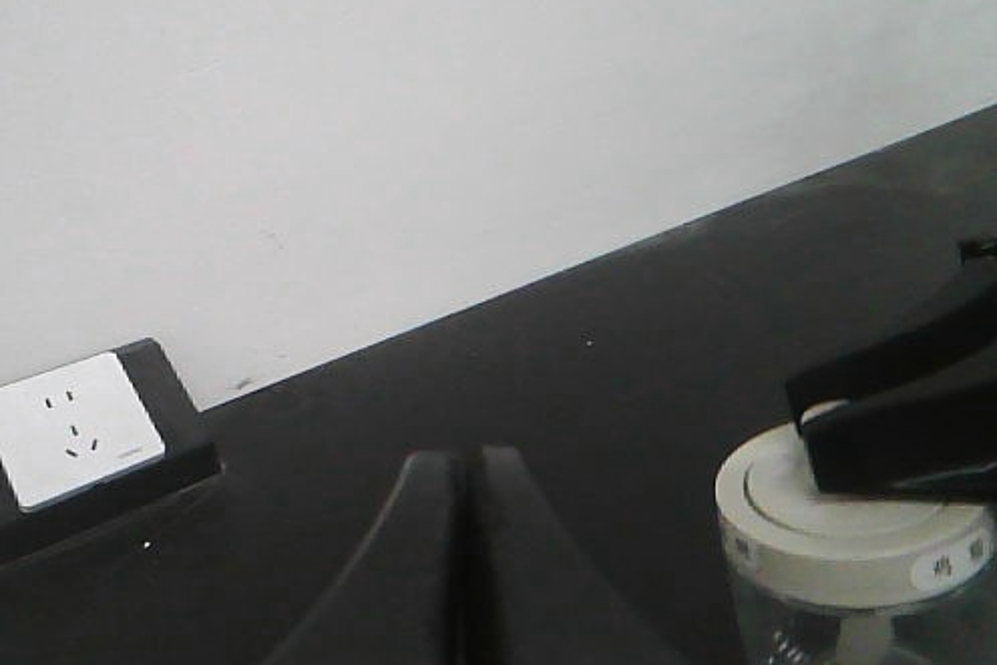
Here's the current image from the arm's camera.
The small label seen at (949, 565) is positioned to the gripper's right.
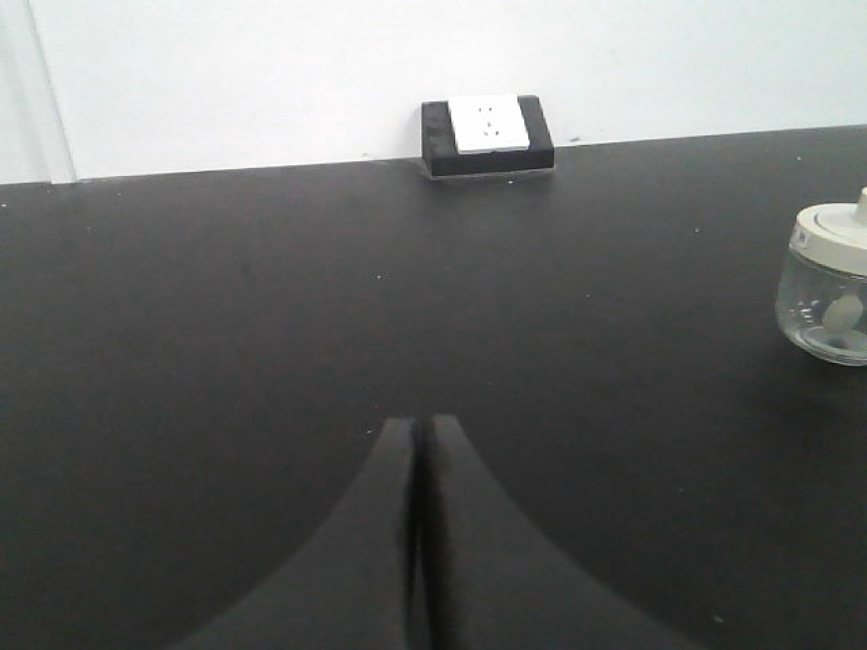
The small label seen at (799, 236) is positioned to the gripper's right.
